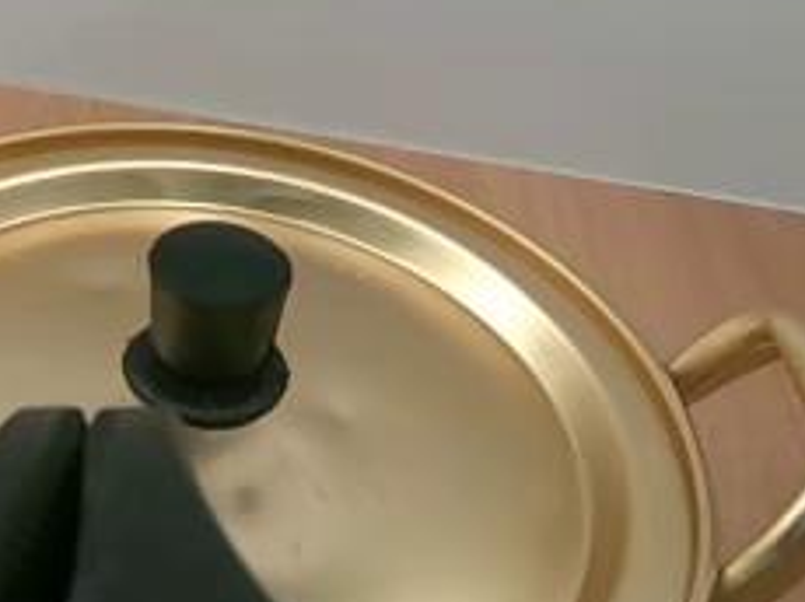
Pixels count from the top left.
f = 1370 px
Would you be wrong to say the black knob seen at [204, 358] is in neither the centre nor the right of the picture?
=> no
Working rightmost-first in the camera view, which should be grasped before the other, the black knob or the lid?
=> the lid
Picture a shutter sliding down over the image from the top. Which gets covered first: the lid or the black knob?
=> the black knob
